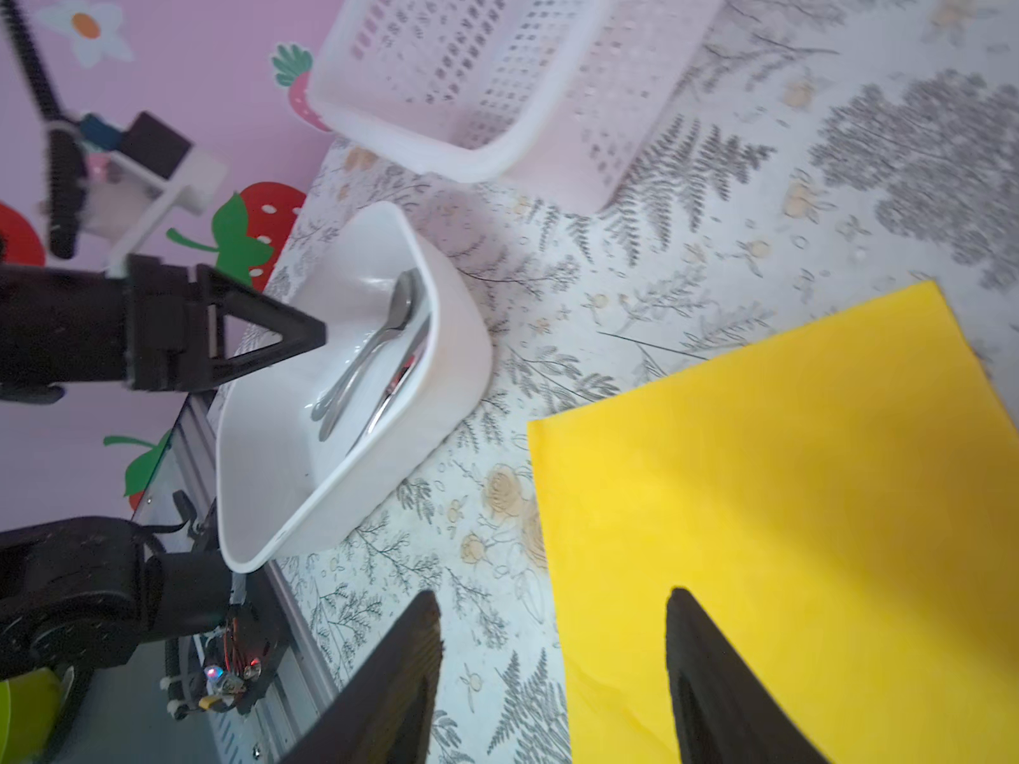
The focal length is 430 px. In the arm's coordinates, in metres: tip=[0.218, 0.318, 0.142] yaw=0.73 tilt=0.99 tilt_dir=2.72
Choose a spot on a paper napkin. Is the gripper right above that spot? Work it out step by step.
Paper napkin: pixel (808, 495)
Going straight down, the gripper lands at: (692, 591)
Offset right in the picture ≈ 0.052 m
Offset up in the picture ≈ 0.034 m
Picture right, in the arm's axes = (cos(yaw), sin(yaw)) = (cos(0.73), sin(0.73)) = (0.745, 0.667)
Picture up, in the arm's axes = (-sin(yaw), cos(yaw)) = (-0.667, 0.745)
Move = offset right × picture right + offset up × picture up = 0.052 × (0.745, 0.667) + 0.034 × (-0.667, 0.745) = (0.016, 0.060) m
Target = tip + move = (0.218, 0.318) + (0.016, 0.060) = (0.234, 0.378) m
Distance to move = √(0.016² + 0.060²) = 0.062 m
Lined up (within 0.02 m)? 0.062 ≥ 0.02, so no
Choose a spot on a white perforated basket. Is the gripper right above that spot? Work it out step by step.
White perforated basket: pixel (477, 86)
Going straight down, the gripper lands at: (692, 591)
Offset right in the picture ≈ -0.127 m
Offset up in the picture ≈ 0.368 m
Picture right, in the arm's axes = (cos(yaw), sin(yaw)) = (cos(0.73), sin(0.73)) = (0.745, 0.667)
Picture up, in the arm's axes = (-sin(yaw), cos(yaw)) = (-0.667, 0.745)
Move = offset right × picture right + offset up × picture up = -0.127 × (0.745, 0.667) + 0.368 × (-0.667, 0.745) = (-0.340, 0.189) m
Target = tip + move = (0.218, 0.318) + (-0.340, 0.189) = (-0.122, 0.507) m
Distance to move = √((-0.340)² + 0.189²) = 0.389 m
Lined up (within 0.02 m)? 0.389 ≥ 0.02, so no
